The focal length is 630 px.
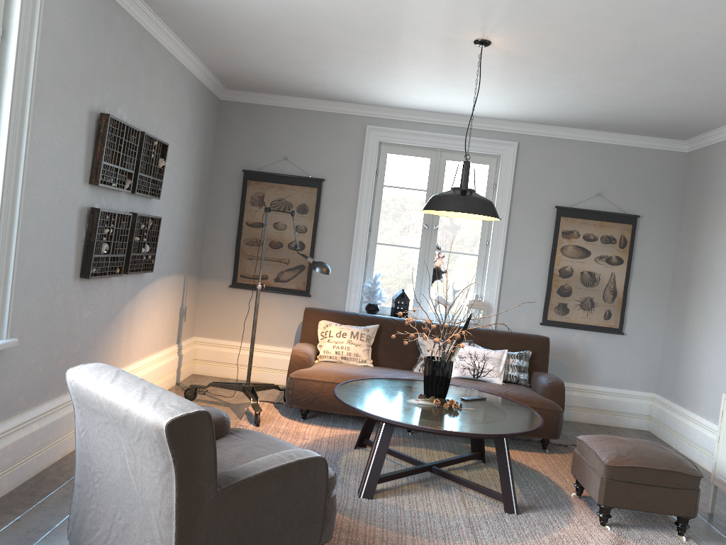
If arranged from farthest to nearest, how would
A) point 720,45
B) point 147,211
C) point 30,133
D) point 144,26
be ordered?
point 147,211 → point 144,26 → point 720,45 → point 30,133

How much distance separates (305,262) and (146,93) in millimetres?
2271

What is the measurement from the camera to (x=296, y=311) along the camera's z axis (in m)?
6.07

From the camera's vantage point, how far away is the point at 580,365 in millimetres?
5999

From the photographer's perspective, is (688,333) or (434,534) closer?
(434,534)

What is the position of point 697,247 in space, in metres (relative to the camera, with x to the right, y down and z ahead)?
(2.94, -0.19, 5.52)

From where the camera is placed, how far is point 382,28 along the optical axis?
384 cm

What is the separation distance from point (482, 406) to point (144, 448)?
238cm

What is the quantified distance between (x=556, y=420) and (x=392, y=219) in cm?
240

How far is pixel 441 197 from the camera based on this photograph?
378 cm

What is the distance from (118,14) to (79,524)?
282 centimetres

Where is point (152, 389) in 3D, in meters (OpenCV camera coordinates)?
(-0.76, 0.43, 2.26)

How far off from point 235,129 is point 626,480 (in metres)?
4.49

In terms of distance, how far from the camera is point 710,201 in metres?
5.41

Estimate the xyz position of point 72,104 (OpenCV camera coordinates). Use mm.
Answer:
(-1537, -866, 3329)

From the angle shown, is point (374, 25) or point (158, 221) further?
point (158, 221)

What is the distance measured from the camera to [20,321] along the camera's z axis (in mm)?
3085

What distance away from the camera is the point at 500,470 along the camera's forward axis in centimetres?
356

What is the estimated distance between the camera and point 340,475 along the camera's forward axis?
378cm

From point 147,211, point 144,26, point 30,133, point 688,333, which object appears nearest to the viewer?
point 30,133

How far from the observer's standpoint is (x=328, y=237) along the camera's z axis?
19.8ft

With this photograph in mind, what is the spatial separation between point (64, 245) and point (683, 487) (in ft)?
11.8

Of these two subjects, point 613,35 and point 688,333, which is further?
point 688,333
